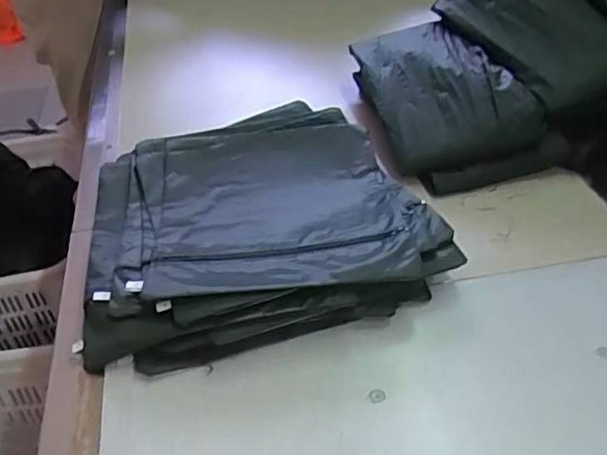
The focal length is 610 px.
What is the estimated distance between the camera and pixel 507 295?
607mm

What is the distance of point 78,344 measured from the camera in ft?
1.892

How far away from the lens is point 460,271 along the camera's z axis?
637 millimetres

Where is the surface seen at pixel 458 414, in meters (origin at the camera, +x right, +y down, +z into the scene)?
(0.132, 0.160, 0.514)

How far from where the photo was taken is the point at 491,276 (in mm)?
635

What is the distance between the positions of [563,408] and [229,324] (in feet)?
0.977

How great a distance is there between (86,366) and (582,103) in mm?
708

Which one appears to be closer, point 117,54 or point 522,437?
point 522,437

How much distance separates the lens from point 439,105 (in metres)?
0.802

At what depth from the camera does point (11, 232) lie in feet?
5.269

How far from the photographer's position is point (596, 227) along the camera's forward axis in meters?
0.695

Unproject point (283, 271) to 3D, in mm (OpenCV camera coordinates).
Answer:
(-19, 43, 591)

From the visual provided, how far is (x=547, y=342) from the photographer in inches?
22.03

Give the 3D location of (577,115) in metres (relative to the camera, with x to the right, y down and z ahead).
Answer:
(0.379, -0.155, 0.836)

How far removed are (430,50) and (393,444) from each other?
637 millimetres

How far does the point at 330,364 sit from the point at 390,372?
55 mm

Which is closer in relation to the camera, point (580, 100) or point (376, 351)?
point (376, 351)

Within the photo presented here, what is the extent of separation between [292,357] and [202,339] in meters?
0.085

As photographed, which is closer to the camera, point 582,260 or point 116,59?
point 582,260

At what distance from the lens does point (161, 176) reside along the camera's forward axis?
0.765m

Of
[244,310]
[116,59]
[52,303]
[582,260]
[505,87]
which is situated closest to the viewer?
[244,310]

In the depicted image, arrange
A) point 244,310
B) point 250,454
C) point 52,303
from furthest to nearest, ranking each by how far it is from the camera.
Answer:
point 52,303 > point 244,310 > point 250,454

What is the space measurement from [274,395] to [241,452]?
0.059 meters
